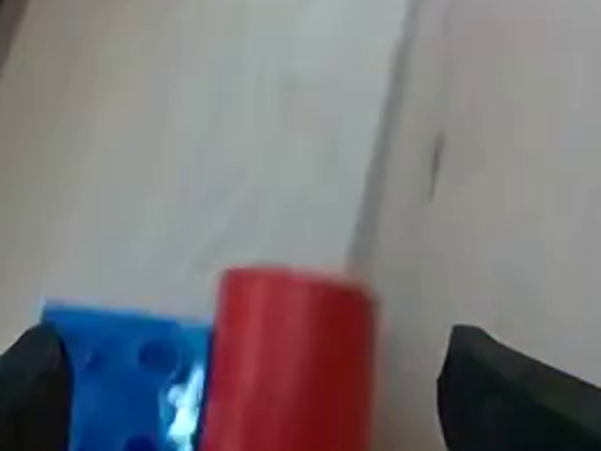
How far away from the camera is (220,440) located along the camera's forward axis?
116 millimetres

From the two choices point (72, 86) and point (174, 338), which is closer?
point (174, 338)

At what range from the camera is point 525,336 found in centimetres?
15.0

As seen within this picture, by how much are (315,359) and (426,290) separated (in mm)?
38

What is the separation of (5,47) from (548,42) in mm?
121

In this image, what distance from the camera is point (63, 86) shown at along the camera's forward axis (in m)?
0.16

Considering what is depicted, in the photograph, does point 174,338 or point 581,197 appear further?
point 581,197

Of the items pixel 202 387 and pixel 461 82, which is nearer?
pixel 202 387

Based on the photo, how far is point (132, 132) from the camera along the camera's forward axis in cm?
16.1

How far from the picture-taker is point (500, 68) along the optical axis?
16.8 cm

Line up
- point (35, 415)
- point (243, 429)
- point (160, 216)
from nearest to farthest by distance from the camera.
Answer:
1. point (35, 415)
2. point (243, 429)
3. point (160, 216)

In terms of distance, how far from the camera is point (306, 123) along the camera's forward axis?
163 mm

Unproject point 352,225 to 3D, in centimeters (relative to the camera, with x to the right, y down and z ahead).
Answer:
(1.0, 0.0, 15.6)

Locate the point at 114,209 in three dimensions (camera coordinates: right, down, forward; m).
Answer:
(-0.040, -0.003, 0.155)

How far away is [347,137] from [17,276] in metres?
0.07

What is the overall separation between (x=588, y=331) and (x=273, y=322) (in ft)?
0.21

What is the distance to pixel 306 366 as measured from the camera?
12.1 cm

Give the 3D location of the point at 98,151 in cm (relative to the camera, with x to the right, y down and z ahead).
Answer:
(-4.4, -1.6, 15.9)

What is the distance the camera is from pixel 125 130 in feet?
0.53

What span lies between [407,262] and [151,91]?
0.07 m

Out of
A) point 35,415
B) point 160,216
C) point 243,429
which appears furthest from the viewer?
point 160,216

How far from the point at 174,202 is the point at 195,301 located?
0.072 feet

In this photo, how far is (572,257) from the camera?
6.11 inches
